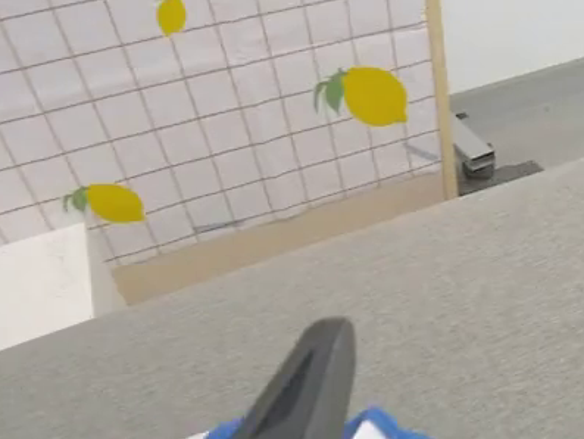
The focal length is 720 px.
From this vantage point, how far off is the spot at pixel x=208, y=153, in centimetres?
Approximately 92.1 centimetres.
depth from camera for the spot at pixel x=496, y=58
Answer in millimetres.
Approximately 1155 millimetres.
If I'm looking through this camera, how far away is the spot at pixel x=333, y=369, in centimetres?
Approximately 9.9 centimetres.
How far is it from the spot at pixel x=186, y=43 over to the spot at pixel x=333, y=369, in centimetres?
Approximately 78.3 centimetres.
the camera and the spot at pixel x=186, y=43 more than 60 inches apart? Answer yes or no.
No.
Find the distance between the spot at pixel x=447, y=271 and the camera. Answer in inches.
Approximately 15.4 inches.
